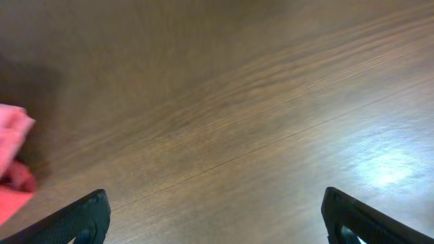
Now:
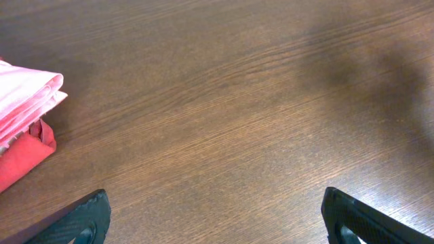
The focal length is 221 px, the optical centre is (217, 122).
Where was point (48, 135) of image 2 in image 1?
[23, 175]
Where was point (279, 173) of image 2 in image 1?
[278, 206]
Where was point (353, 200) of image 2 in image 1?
on the gripper
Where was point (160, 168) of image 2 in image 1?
[156, 203]
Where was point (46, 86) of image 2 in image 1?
[4, 129]
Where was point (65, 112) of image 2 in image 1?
[37, 139]
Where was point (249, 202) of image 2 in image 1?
[247, 235]
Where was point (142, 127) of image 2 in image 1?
[132, 158]
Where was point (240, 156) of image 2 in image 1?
[240, 189]
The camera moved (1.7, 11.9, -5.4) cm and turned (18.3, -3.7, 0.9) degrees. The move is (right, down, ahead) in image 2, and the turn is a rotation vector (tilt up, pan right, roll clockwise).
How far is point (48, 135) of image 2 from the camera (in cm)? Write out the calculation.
Same point in image 1: (23, 175)
Lens distortion: small
Corrected for the turn = (23, 175) rotated by (-18.3, 3.7, -0.9) degrees = (24, 257)
Parallax in y = 257 - 135 = 122 px
Pixels from centre = 257 - 122 = 135 px
Depth = (focal length * move down - pixels from centre * move ahead) / parallax = (221 * 11.9 - 135 * (-5.4)) / 122 = (2629.9 - (-729)) / 122 = 3358.9 / 122 = 27.5 cm
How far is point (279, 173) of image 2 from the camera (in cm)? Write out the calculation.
Same point in image 1: (278, 206)
Lens distortion: small
Corrected for the turn = (278, 206) rotated by (-18.3, 3.7, -0.9) degrees = (311, 304)
Parallax in y = 304 - 173 = 131 px
Pixels from centre = 304 - 122 = 182 px
Depth = (focal length * move down - pixels from centre * move ahead) / parallax = (221 * 11.9 - 182 * (-5.4)) / 131 = (2629.9 - (-982.8)) / 131 = 3612.7 / 131 = 27.6 cm
